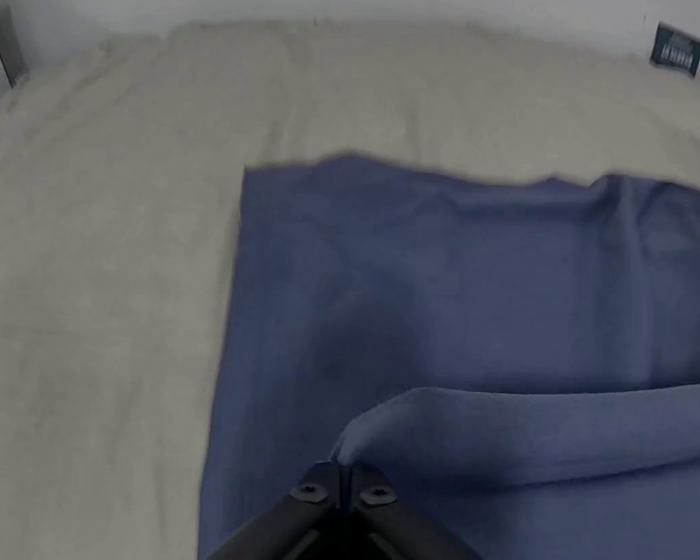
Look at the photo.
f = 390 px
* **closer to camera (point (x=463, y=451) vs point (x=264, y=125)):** point (x=463, y=451)
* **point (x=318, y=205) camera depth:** 0.210 m
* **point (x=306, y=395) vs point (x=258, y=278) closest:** point (x=306, y=395)
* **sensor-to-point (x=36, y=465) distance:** 0.120 m
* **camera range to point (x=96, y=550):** 0.101 m
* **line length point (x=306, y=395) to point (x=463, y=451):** 0.063 m
